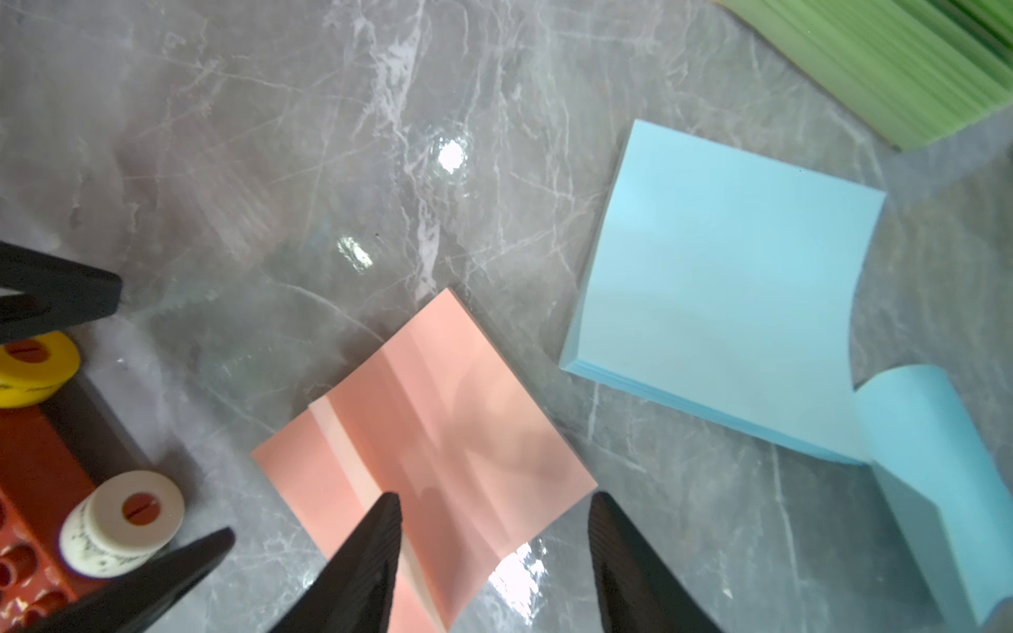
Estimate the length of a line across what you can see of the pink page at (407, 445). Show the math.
Physical span ≈ 7.7 cm
Edge pixels: (349, 376), (503, 558)
Apparent span = √((503 − 349)² + (558 − 376)²) = 238 px
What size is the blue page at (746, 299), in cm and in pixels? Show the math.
Physical span ≈ 7.8 cm
Edge pixels: (710, 419), (787, 164)
Apparent span = √((787 − 710)² + (419 − 164)²) = 266 px
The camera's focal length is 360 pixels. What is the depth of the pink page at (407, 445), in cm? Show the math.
Depth = focal length × physical span / apparent span = 360 × 7.7 / 238 = 11.6 cm
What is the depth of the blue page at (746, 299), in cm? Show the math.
Depth = focal length × physical span / apparent span = 360 × 7.8 / 266 = 10.6 cm
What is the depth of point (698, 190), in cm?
11.1
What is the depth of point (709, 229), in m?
0.112
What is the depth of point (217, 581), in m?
0.131
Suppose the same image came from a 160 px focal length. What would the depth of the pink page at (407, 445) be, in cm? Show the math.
Depth = focal length × physical span / apparent span = 160 × 7.7 / 238 = 5.2 cm
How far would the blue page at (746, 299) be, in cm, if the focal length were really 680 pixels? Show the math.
Depth = focal length × physical span / apparent span = 680 × 7.8 / 266 = 19.9 cm
